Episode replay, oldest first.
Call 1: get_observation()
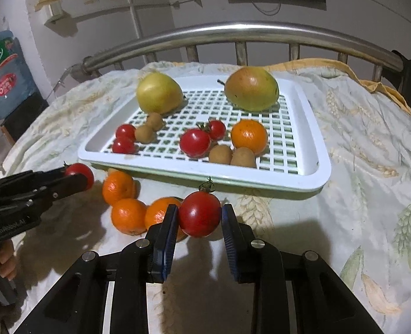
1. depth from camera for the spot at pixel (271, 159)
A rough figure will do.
190 mm
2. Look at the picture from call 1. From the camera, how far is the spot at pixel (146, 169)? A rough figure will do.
172 mm
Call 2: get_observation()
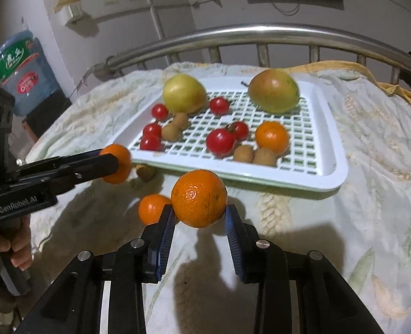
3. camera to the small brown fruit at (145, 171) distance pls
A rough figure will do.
216 mm
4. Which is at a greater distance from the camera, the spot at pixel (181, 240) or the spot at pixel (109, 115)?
the spot at pixel (109, 115)
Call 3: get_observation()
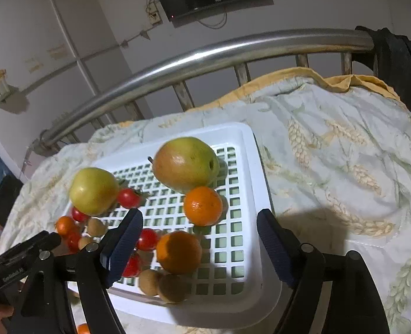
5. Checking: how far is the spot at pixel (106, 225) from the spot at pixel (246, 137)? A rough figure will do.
232 mm
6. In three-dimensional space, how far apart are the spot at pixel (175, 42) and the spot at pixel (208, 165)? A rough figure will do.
1347 mm
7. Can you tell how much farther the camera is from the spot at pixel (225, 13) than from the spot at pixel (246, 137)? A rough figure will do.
704 mm
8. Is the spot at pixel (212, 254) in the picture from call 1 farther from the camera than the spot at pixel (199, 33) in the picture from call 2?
no
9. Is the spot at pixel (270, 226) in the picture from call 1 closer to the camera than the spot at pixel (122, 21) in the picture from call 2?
yes
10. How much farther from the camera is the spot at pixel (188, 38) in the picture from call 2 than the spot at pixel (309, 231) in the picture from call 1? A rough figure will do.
287 mm
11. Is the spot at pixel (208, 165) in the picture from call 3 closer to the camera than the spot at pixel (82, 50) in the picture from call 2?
yes
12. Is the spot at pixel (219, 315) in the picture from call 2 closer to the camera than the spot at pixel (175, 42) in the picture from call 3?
yes
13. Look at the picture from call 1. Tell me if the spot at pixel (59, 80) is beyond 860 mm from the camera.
no
